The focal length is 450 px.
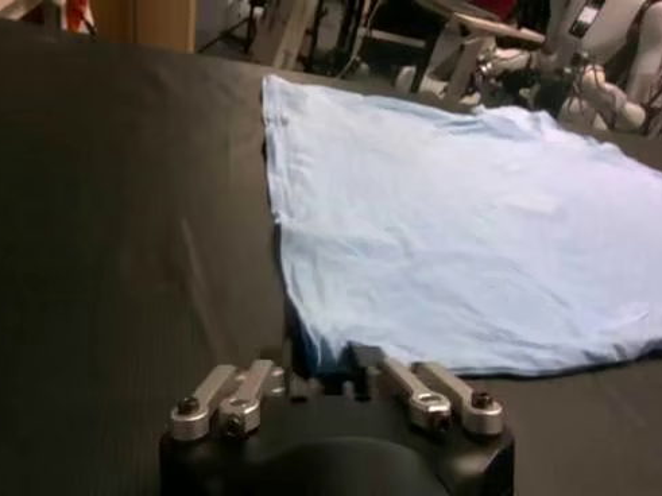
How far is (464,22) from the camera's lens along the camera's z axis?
1.54 metres

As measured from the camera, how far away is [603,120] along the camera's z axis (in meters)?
1.82

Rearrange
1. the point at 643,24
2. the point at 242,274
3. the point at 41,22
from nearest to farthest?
1. the point at 242,274
2. the point at 41,22
3. the point at 643,24

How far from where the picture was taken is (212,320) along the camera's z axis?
240mm

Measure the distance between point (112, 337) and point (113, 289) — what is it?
0.111 feet

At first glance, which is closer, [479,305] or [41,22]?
[479,305]

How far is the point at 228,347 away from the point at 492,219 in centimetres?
27.9

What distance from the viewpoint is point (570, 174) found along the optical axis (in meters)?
0.54

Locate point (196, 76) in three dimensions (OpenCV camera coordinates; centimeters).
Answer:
(-15.6, -19.8, 50.1)

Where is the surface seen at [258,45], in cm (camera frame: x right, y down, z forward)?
(-47.7, -131.7, 285.0)

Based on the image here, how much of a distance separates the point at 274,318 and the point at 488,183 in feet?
1.01

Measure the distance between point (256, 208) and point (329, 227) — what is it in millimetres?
57

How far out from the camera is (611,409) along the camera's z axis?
0.27m

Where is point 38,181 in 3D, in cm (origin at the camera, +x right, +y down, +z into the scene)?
(-20.1, -4.6, 29.0)

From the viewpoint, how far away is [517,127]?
24.85 inches

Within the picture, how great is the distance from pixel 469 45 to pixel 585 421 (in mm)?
1754

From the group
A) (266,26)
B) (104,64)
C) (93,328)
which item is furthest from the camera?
(266,26)

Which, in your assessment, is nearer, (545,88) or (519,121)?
(519,121)

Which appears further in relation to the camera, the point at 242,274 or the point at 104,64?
the point at 104,64

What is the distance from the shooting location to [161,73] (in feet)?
1.58

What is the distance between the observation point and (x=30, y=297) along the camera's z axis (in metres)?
0.22

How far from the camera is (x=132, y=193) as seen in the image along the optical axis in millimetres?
307

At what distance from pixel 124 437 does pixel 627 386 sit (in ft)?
0.96
